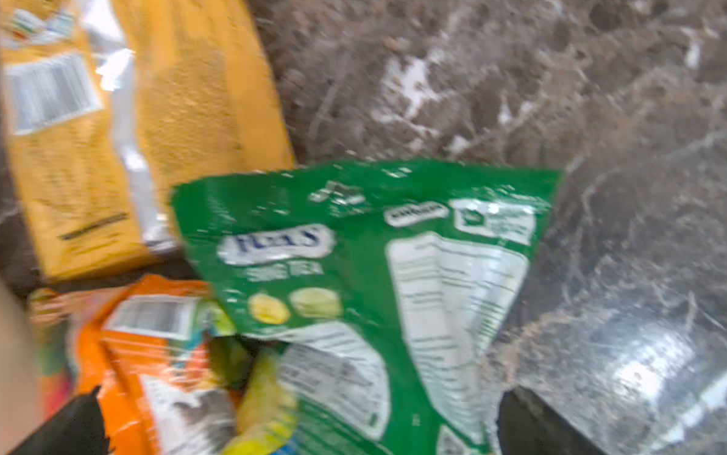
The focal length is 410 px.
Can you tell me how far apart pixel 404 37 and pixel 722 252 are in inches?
5.78

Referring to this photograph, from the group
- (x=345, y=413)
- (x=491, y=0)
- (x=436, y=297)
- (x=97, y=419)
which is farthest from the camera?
(x=491, y=0)

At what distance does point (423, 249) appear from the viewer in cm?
14.8

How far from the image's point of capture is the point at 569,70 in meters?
0.18

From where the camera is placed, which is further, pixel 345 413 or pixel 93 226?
pixel 93 226

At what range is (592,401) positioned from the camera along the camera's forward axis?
0.18 metres

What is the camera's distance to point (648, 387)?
0.595 feet

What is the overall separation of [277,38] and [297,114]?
0.136 ft

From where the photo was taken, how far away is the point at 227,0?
176 mm

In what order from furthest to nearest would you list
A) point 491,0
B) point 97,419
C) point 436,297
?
point 491,0 > point 436,297 > point 97,419

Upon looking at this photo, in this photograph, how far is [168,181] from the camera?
183mm

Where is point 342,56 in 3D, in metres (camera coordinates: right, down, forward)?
(-0.011, -0.080, 0.199)

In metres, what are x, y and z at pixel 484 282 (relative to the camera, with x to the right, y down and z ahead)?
(0.040, 0.017, 0.153)

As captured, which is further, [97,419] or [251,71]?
[251,71]

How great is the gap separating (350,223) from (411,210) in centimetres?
2.2

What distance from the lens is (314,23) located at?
0.660 ft

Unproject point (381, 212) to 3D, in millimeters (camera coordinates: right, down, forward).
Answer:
(5, -6, 152)

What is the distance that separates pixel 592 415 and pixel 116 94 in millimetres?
248

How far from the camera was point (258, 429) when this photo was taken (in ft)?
0.53

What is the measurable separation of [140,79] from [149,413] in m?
0.14

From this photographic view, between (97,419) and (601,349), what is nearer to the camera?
(97,419)

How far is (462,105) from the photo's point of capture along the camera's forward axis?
7.49 inches

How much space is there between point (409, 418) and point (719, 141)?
0.501 ft
